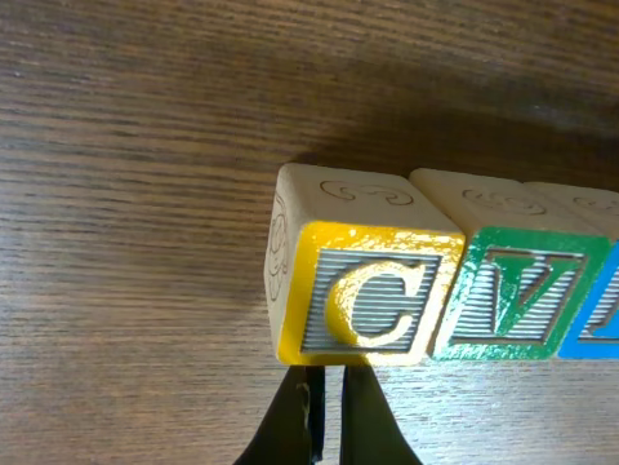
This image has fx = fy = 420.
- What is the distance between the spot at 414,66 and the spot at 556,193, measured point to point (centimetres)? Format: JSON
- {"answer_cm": 4.5}
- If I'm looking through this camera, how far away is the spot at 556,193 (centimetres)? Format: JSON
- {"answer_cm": 9.7}
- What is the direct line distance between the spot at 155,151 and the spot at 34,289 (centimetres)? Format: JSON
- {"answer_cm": 4.4}
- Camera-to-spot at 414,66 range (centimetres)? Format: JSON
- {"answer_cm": 8.7}
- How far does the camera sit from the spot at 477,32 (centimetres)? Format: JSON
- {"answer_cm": 8.6}
